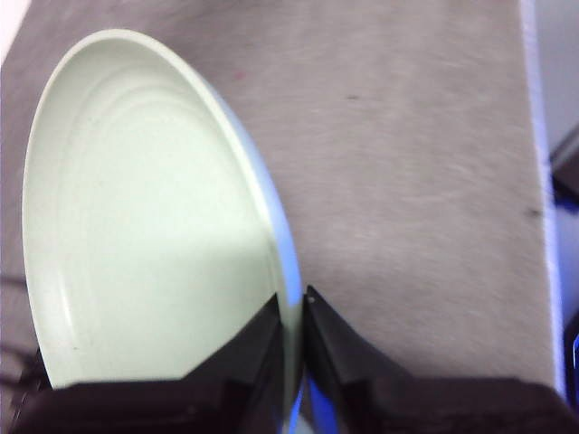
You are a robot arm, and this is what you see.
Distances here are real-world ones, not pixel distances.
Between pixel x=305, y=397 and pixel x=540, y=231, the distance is 17 cm.
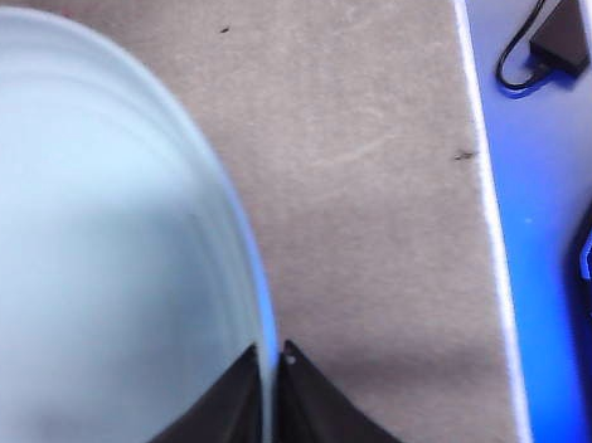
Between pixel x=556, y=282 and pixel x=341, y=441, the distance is 95 cm.
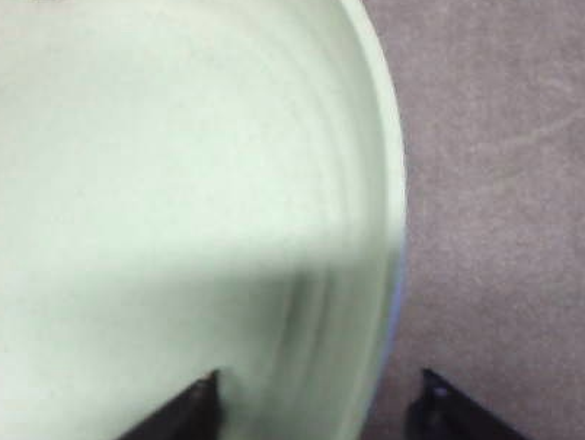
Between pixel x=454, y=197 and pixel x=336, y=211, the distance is 15 cm.
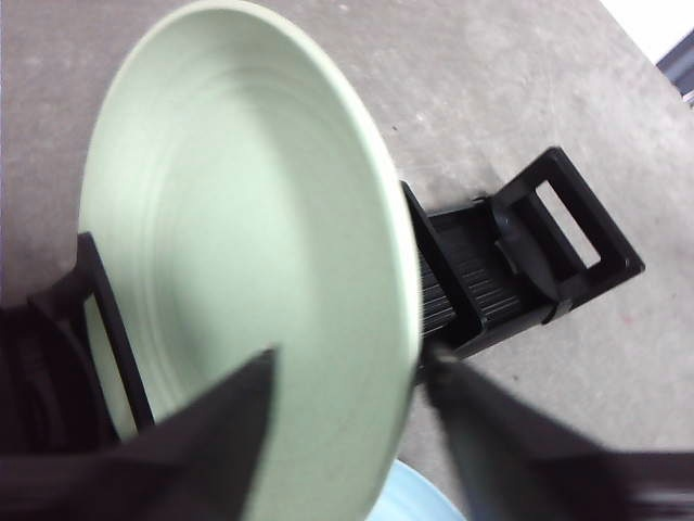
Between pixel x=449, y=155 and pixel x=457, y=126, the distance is 5 cm.
